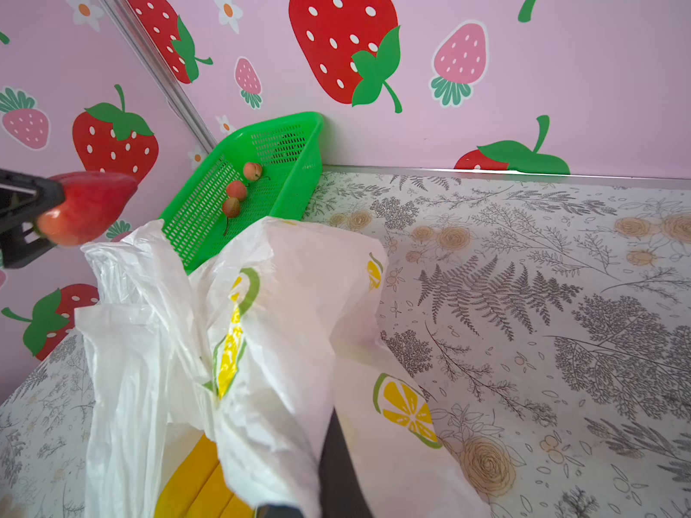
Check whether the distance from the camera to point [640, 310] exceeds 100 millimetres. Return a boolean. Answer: true
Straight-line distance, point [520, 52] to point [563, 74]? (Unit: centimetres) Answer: 5.3
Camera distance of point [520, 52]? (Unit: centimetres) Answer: 35.5
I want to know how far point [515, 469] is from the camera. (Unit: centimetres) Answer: 25.1
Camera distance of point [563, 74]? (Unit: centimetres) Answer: 35.3
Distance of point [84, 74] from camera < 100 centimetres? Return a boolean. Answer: true
